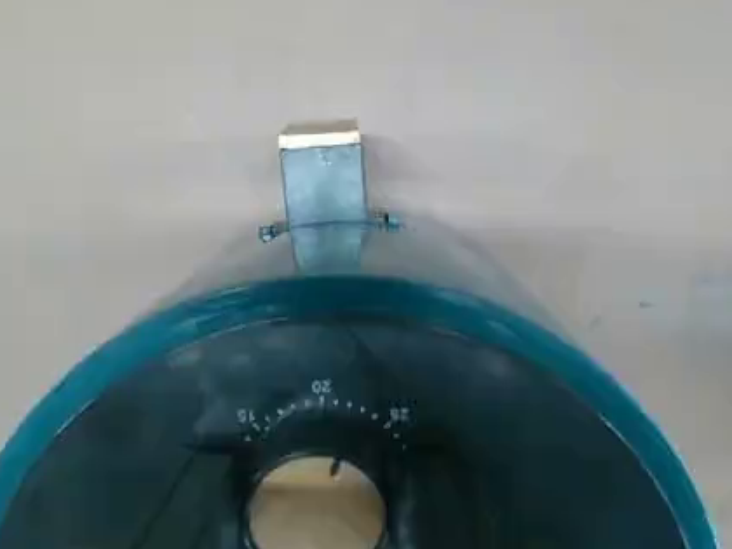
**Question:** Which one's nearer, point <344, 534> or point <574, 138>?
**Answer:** point <344, 534>

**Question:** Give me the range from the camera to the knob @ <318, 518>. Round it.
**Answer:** 15 cm

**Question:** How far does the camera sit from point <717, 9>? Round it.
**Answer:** 40 cm

